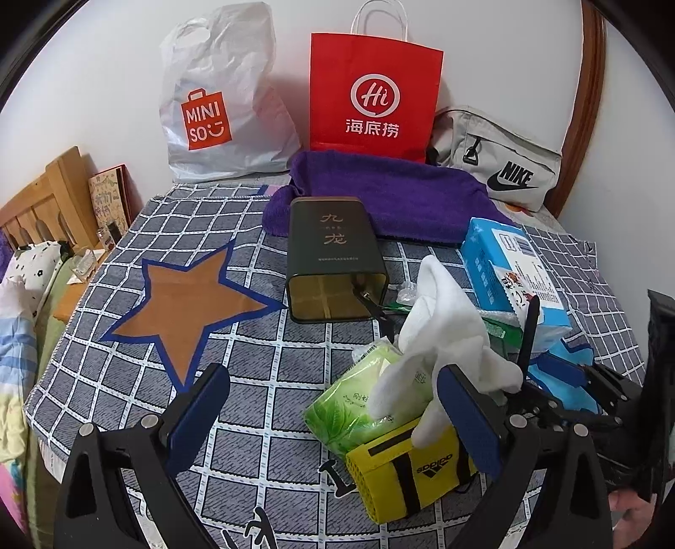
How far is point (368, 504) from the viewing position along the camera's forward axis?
11.7cm

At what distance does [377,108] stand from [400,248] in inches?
10.76

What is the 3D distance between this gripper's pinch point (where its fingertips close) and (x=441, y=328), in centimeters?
5.8

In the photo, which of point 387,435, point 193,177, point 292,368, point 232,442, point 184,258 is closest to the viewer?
point 387,435

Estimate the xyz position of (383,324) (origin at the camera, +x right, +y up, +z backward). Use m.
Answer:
(0.037, -0.023, -0.190)

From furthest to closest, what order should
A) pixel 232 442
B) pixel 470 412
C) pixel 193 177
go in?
1. pixel 193 177
2. pixel 232 442
3. pixel 470 412

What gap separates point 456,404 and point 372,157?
17.62 inches

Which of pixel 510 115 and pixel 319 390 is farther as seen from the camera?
pixel 510 115

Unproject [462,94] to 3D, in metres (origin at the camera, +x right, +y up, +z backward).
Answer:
(0.295, 0.454, -0.406)

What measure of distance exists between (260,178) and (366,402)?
16.22 inches

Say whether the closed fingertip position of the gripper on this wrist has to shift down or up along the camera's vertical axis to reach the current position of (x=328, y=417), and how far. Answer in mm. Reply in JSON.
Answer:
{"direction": "down", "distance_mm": 42}

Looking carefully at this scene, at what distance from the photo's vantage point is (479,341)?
0.12 meters

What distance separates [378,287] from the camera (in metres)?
0.21

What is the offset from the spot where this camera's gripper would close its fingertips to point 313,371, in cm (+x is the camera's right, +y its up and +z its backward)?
(-1.6, -2.8, -7.1)

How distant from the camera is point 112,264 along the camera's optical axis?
251 millimetres

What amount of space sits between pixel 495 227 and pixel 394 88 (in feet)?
0.97

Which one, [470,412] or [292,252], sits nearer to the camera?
[470,412]

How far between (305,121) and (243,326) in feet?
1.49

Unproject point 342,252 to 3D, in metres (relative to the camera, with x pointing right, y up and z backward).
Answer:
(0.007, 0.033, -0.205)

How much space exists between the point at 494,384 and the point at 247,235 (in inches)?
11.67

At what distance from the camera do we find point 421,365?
131mm

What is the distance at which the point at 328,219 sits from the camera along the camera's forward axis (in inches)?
9.24

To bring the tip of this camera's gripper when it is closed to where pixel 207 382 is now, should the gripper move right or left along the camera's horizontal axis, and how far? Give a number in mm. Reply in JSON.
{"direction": "left", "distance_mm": 47}

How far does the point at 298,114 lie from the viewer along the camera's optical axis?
1.480 ft

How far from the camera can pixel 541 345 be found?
0.681 feet

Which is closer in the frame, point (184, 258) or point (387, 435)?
point (387, 435)

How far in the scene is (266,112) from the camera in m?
0.33
